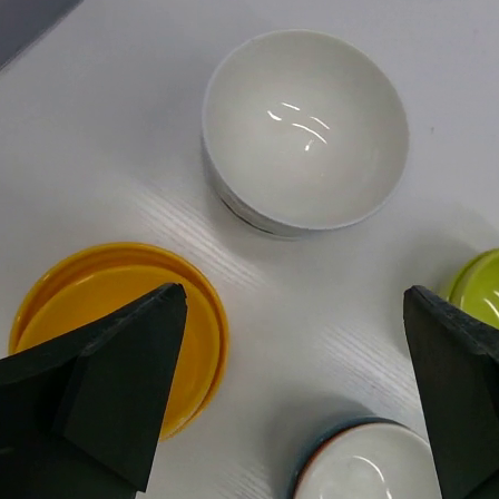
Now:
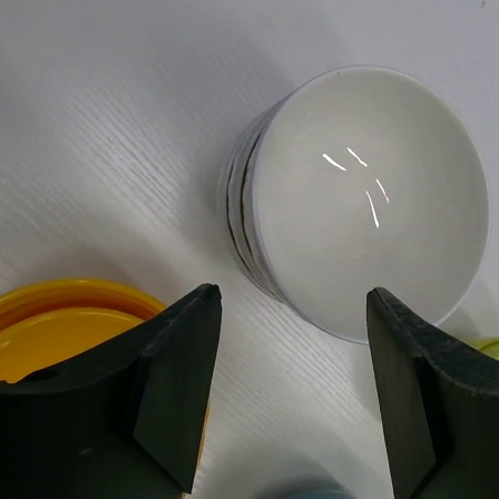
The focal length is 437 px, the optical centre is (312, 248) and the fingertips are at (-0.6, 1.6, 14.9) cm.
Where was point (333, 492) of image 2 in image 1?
[373, 427]
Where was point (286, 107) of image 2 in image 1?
[216, 77]
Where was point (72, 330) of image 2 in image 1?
[107, 287]
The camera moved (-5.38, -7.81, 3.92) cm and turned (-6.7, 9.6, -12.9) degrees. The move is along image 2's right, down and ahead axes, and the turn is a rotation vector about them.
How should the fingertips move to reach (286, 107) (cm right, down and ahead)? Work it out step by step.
Match in image 1: (216, 77)
Lens distortion: small
Without the rotation = (216, 77) rotated by (6.7, -9.6, 12.9) degrees = (180, -23)
Parallax in y = -23 - 107 = -130 px
Pixels from centre = -23 - 248 = -271 px
Depth = (focal length * move down - pixels from centre * move ahead) / parallax = (437 * (-7.81) - (-271) * 3.92) / (-130) = (-3412.97 - (-1062.32)) / (-130) = -2350.65 / (-130) = 18.1 cm
Right of the camera = (x - centre x) * depth / focal length = (286 - 312) * 18.1 / 437 = -1.1 cm
Down from the camera = (y - centre y) * depth / focal length = (107 - 248) * 18.1 / 437 = -5.8 cm
From the fingertips = (right, down, depth) - fingertips = (-1.1, -5.8, 18.1) - (-0.6, 1.6, 14.9) = (-0.5, -7.4, 3.2) cm
If I closed now, would that point be between the fingertips? no
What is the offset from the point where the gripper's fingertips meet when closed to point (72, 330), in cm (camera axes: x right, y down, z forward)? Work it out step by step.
Match in image 1: (107, 287)
Lens distortion: small
Without the rotation = (107, 287) rotated by (6.7, -9.6, 12.9) degrees = (11, 177)
Parallax in y = 177 - 330 = -153 px
Pixels from centre = 177 - 248 = -71 px
Depth = (focal length * move down - pixels from centre * move ahead) / parallax = (437 * (-7.81) - (-71) * 3.92) / (-153) = (-3412.97 - (-278.32)) / (-153) = -3134.65 / (-153) = 20.5 cm
Right of the camera = (x - centre x) * depth / focal length = (72 - 312) * 20.5 / 437 = -11.3 cm
Down from the camera = (y - centre y) * depth / focal length = (330 - 248) * 20.5 / 437 = 3.8 cm
From the fingertips = (right, down, depth) - fingertips = (-11.3, 3.8, 20.5) - (-0.6, 1.6, 14.9) = (-10.7, 2.2, 5.6) cm
If I closed now, would that point be between the fingertips? no
